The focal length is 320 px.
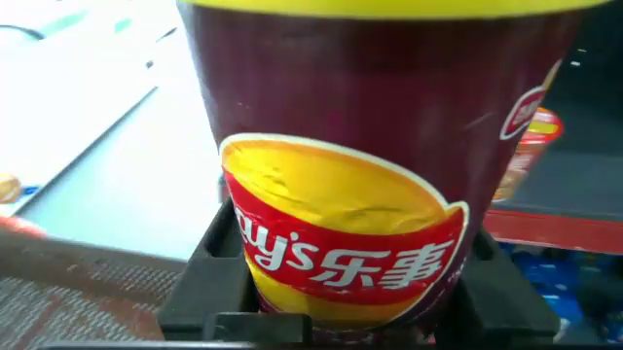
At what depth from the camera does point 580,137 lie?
54.1 cm

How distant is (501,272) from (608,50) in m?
0.730

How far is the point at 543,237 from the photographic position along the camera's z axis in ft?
1.524

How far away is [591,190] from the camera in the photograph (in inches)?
18.08

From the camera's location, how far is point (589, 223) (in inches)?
17.16

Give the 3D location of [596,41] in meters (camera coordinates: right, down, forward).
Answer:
(0.501, -0.244, 0.555)

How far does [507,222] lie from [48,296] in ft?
2.216

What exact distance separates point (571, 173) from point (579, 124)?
14.0cm

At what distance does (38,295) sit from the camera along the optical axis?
0.463 meters

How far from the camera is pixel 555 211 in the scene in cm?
43.7

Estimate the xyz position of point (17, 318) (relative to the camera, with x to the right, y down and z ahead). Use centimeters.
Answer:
(-40.7, 19.2, 44.2)

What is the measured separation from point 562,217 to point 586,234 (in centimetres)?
4.7

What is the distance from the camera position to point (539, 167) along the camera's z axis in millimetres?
490

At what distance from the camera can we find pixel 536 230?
461mm

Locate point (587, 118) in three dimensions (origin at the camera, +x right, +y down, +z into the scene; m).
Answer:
(0.500, -0.113, 0.571)

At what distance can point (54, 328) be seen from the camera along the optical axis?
0.436 meters
